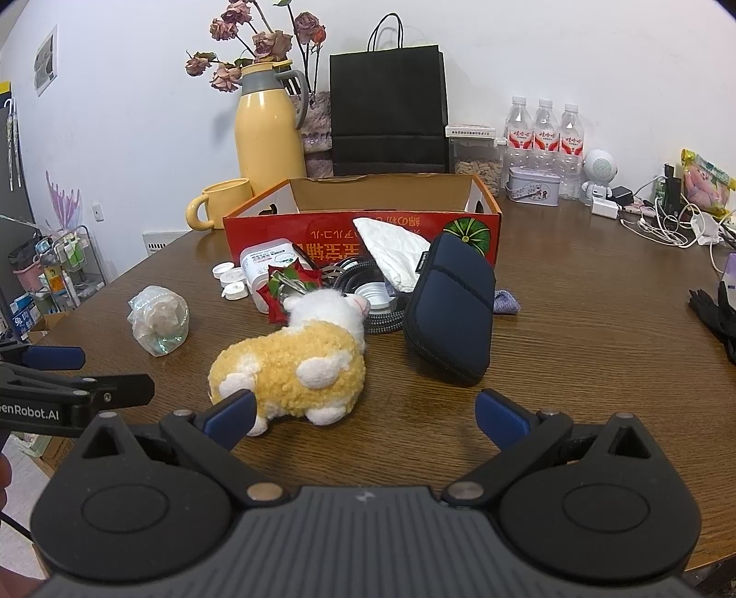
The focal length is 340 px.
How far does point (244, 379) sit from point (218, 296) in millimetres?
216

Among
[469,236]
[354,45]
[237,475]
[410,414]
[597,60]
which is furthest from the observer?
[354,45]

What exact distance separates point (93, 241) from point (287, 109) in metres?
1.529

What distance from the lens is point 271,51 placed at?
21.42 inches

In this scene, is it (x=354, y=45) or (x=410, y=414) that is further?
(x=354, y=45)

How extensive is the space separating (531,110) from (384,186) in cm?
43.0

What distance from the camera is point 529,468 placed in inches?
2.48

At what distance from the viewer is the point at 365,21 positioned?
0.616m

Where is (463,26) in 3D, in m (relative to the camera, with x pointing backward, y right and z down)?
(-0.563, 0.220, -0.640)

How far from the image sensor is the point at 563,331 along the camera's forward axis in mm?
275

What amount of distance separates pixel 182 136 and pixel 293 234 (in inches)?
35.77

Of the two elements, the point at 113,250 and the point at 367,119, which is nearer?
the point at 367,119

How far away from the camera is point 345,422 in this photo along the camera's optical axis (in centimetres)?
21.5

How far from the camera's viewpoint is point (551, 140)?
1.984 ft

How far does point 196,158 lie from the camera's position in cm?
96.3

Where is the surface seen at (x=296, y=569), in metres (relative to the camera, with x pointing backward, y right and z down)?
(-0.037, -0.010, 0.036)

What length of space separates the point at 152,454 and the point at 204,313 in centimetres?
29.2

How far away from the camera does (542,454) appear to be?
67 millimetres

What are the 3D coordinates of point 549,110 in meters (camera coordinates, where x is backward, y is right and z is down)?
(-0.589, 0.403, -0.437)

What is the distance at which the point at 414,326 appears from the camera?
217 mm

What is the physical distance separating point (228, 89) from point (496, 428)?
2.584ft

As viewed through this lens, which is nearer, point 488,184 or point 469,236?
point 469,236

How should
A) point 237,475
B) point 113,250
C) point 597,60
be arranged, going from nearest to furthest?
point 237,475 < point 597,60 < point 113,250
